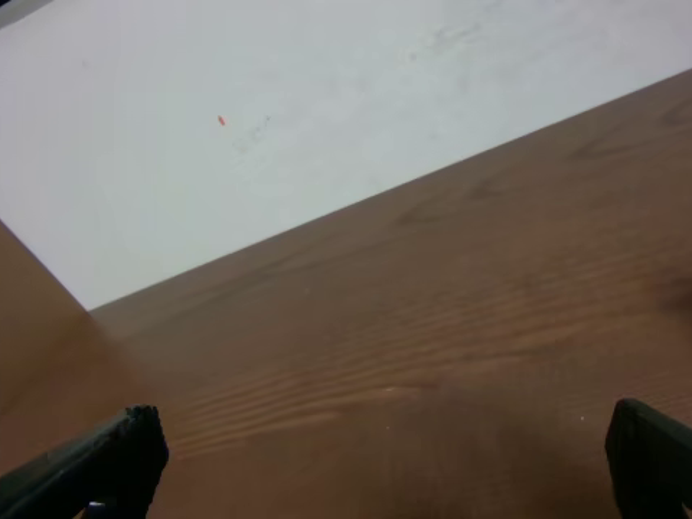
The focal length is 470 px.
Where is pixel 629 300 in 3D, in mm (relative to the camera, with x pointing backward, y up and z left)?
(-300, -27, -189)

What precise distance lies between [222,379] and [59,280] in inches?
18.08

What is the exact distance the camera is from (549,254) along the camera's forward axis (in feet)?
1.23

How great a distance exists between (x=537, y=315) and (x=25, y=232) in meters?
0.72

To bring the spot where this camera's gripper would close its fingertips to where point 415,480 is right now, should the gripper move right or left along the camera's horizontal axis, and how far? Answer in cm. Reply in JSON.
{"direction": "right", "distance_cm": 3.5}

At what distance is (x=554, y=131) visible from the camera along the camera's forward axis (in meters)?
0.56

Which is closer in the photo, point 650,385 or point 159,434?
point 159,434

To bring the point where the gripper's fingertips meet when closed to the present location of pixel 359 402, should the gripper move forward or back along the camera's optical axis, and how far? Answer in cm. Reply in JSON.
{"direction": "forward", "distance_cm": 24.0}

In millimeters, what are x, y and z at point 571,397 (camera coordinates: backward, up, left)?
(-263, -80, -131)

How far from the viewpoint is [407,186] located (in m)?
0.62

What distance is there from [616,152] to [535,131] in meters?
0.14

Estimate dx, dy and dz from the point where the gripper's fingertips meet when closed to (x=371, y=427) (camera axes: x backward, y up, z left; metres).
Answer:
(-0.218, -0.079, -0.012)

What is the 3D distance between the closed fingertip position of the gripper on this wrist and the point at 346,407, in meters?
0.25

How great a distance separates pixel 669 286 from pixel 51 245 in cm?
77.6

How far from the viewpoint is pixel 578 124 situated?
0.54 m

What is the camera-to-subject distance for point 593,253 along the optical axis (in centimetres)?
35.3

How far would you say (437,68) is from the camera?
55.0 cm

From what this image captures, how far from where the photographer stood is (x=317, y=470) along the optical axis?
30.3cm

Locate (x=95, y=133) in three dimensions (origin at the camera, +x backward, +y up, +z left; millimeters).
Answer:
(-623, 163, 323)

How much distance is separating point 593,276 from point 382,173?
0.34 meters

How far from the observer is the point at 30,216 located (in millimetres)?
693

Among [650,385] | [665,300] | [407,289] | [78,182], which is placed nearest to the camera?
[650,385]

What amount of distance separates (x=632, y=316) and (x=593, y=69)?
379 millimetres

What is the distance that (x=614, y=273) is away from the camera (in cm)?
32.6

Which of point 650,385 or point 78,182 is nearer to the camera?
point 650,385

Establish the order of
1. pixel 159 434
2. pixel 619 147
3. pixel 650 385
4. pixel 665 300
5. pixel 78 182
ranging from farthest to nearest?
pixel 78 182
pixel 619 147
pixel 665 300
pixel 650 385
pixel 159 434

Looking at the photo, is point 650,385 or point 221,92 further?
point 221,92
